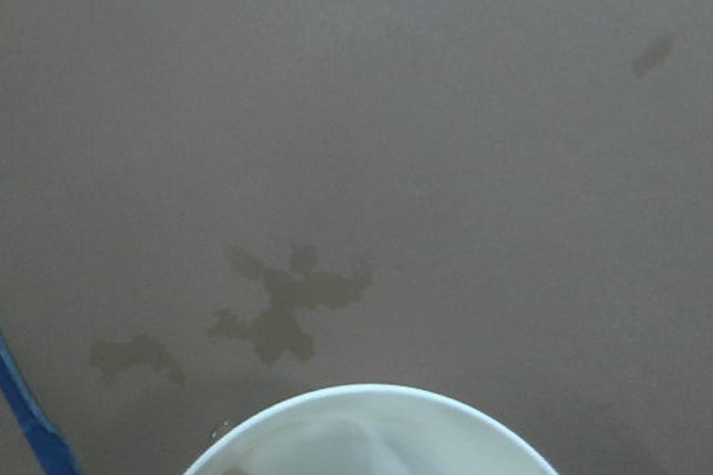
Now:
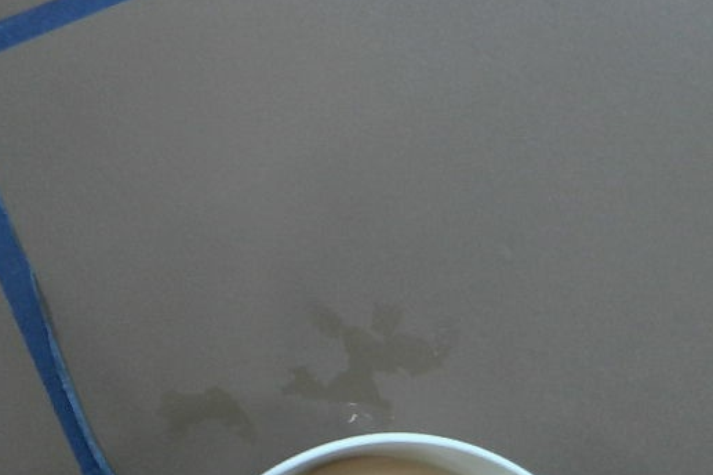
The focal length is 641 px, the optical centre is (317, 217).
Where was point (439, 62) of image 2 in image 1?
[341, 16]
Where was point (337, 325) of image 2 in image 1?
[257, 268]
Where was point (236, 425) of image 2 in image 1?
[165, 369]
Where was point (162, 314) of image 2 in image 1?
[87, 270]
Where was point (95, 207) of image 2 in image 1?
[17, 175]
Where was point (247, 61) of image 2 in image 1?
[156, 27]
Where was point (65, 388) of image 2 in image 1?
out of view
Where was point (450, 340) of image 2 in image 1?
[366, 274]
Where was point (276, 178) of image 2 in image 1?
[190, 135]
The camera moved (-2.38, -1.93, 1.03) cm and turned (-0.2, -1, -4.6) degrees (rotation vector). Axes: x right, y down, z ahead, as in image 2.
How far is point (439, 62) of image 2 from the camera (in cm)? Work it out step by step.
Same point in image 1: (341, 16)
Lens distortion: small
Without the rotation = (341, 16) rotated by (0.2, 1, 4.6) degrees = (368, 16)
Disparity in x = 368 - 439 = -71 px
Pixels from centre = 368 - 317 = 51 px
Depth = (focal length · move right - pixels from centre · move ahead) / disparity = (641 · (-2.38) - 51 · 1.03) / (-71) = (-1525.58 - 52.53) / (-71) = -1578.11 / (-71) = 22.2 cm
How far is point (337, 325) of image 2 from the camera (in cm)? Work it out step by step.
Same point in image 1: (257, 268)
Lens distortion: small
Without the rotation = (257, 268) rotated by (0.2, 1, 4.6) degrees = (264, 261)
Disparity in x = 264 - 337 = -73 px
Pixels from centre = 264 - 317 = -53 px
Depth = (focal length · move right - pixels from centre · move ahead) / disparity = (641 · (-2.38) - (-53) · 1.03) / (-73) = (-1525.58 - (-54.59)) / (-73) = -1470.99 / (-73) = 20.2 cm
